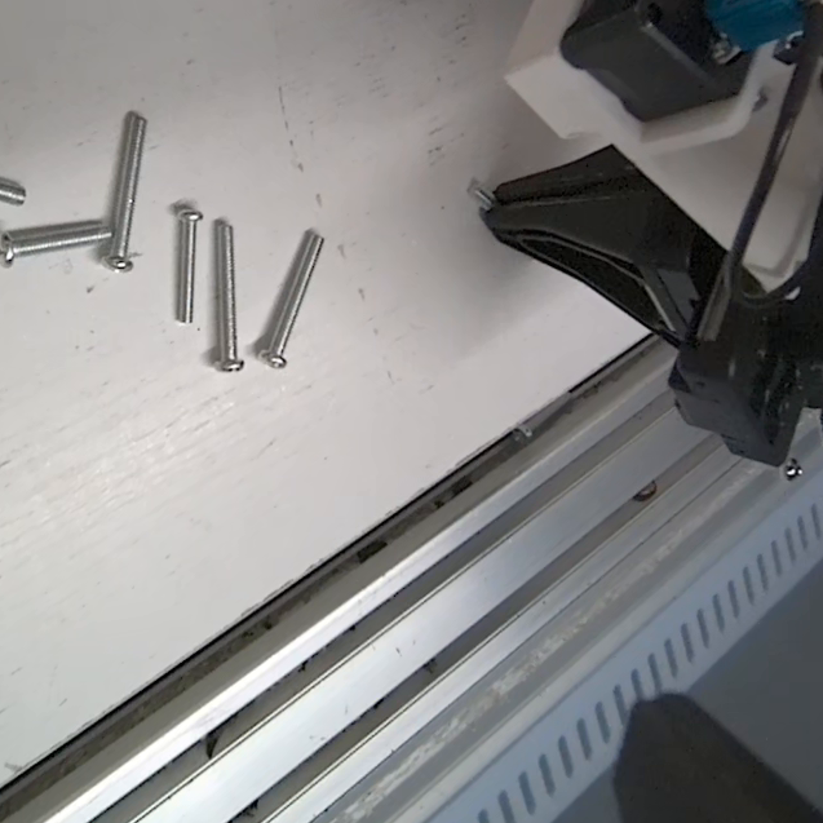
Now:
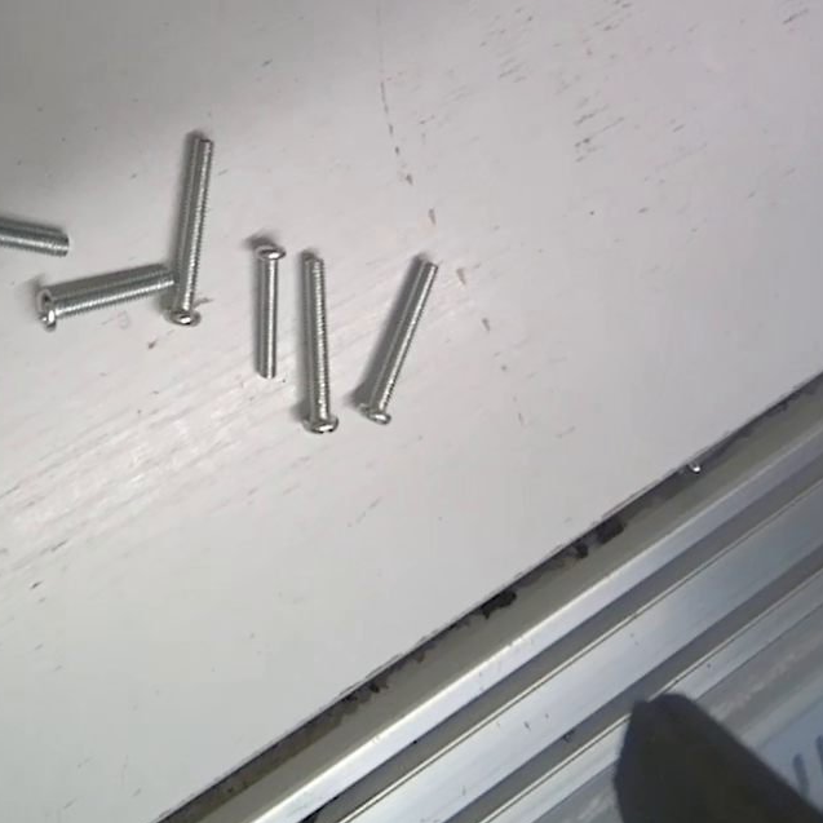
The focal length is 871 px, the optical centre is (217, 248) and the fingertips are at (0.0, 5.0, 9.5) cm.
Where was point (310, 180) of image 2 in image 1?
[223, 160]
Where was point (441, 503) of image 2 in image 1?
[325, 445]
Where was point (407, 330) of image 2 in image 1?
[299, 292]
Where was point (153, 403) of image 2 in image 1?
[89, 340]
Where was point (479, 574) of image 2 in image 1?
[355, 511]
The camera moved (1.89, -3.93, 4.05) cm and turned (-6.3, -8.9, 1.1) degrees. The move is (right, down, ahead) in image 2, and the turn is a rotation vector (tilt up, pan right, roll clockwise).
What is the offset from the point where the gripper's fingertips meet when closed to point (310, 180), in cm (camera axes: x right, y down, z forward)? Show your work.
In image 1: (223, 160)
Lens distortion: small
With the camera's turn undone = (223, 160) rotated by (6.3, 8.9, -1.1) degrees = (358, 58)
Disparity in y = 58 - 180 = -122 px
Pixels from centre = 58 - 248 = -190 px
Depth = (focal length · move down - pixels from centre · move ahead) / disparity = (871 · (-3.93) - (-190) · 4.05) / (-122) = (-3423.03 - (-769.5)) / (-122) = -2653.53 / (-122) = 21.8 cm
Right of the camera = (x - centre x) · depth / focal length = (310 - 217) · 21.8 / 871 = 2.3 cm
Down from the camera = (y - centre y) · depth / focal length = (180 - 248) · 21.8 / 871 = -1.7 cm
From the fingertips = (right, down, depth) - fingertips = (2.3, -1.7, 21.8) - (0.0, 5.0, 9.5) = (2.3, -6.7, 12.3) cm
Between the fingers? no
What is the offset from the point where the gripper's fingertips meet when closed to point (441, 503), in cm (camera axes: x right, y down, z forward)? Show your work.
In image 1: (325, 445)
Lens distortion: small
With the camera's turn undone = (325, 445) rotated by (6.3, 8.9, -1.1) degrees = (466, 347)
Disparity in y = 347 - 503 = -156 px
Pixels from centre = 347 - 248 = 99 px
Depth = (focal length · move down - pixels from centre · move ahead) / disparity = (871 · (-3.93) - 99 · 4.05) / (-156) = (-3423.03 - 400.95) / (-156) = -3823.98 / (-156) = 24.5 cm
Right of the camera ≈ 6.3 cm
Down from the camera ≈ 6.7 cm
From the fingertips = (right, down, depth) - fingertips = (6.3, 6.7, 24.5) - (0.0, 5.0, 9.5) = (6.3, 1.7, 15.0) cm
Between the fingers? no
